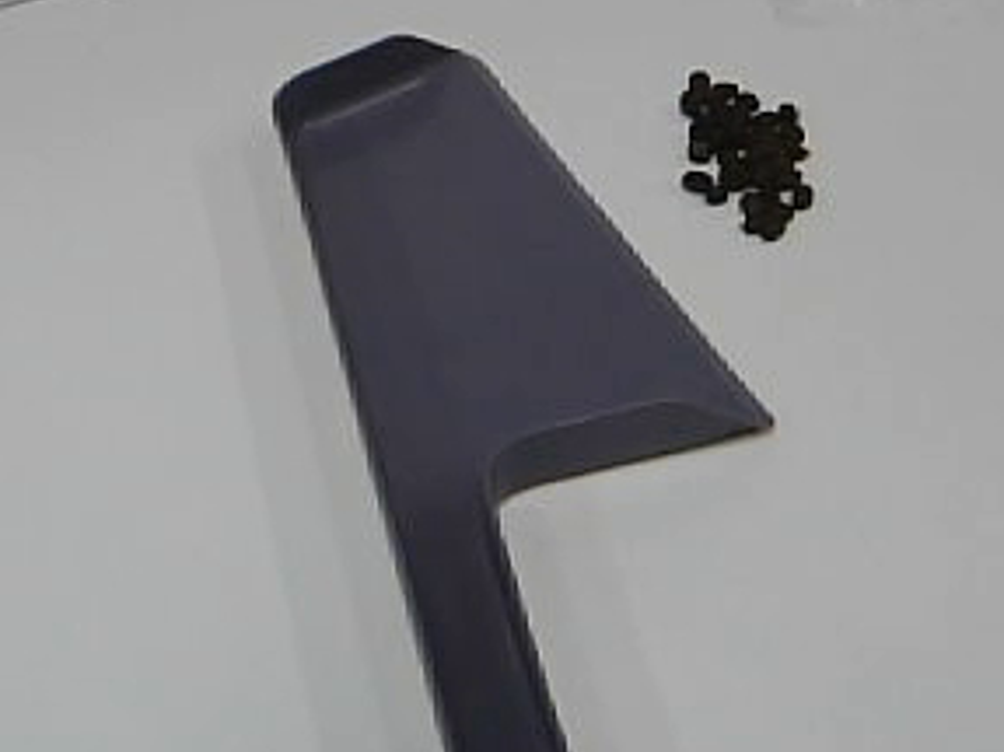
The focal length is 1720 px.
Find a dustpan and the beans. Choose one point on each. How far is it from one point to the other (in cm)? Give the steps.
Dustpan: pixel (481, 379), depth ~ 52.7 cm
Beans: pixel (750, 152), depth ~ 58.8 cm
Offset in the image plane ~ 12.5 cm
Depth offset = 58.8 - 52.7 = 6.1 cm
Straight-line distance = sqrt(offset in the image plane**2 + depth offset**2) = sqrt(12.5**2 + 6.1**2) = 13.9 cm
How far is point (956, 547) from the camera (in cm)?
47.1
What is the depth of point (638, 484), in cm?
49.7
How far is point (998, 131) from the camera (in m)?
0.588
